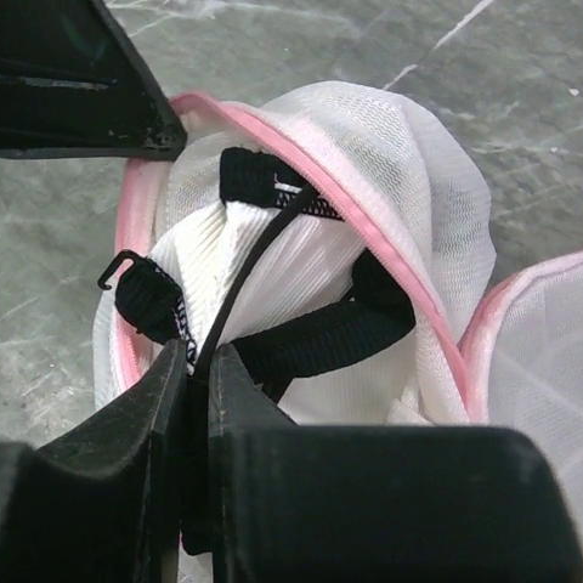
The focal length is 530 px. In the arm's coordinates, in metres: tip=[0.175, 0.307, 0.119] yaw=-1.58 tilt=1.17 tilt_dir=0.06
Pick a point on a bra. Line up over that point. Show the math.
Bra: pixel (272, 273)
Where the gripper would land: (248, 394)
Offset right in the image ≈ 0.020 m
Offset up in the image ≈ 0.020 m
Image right, in the arm's axes = (cos(yaw), sin(yaw)) = (cos(-1.58), sin(-1.58)) = (-0.009, -1.000)
Image up, in the arm's axes = (-sin(yaw), cos(yaw)) = (1.000, -0.009)
Move = offset right × image right + offset up × image up = 0.020 × (-0.009, -1.000) + 0.020 × (1.000, -0.009) = (0.020, -0.020) m
Target = tip + move = (0.175, 0.307) + (0.020, -0.020) = (0.195, 0.287) m
Distance to move = √(0.020² + (-0.020)²) = 0.028 m
Lined up already (within 0.02 m)? 0.028 ≥ 0.02, so no
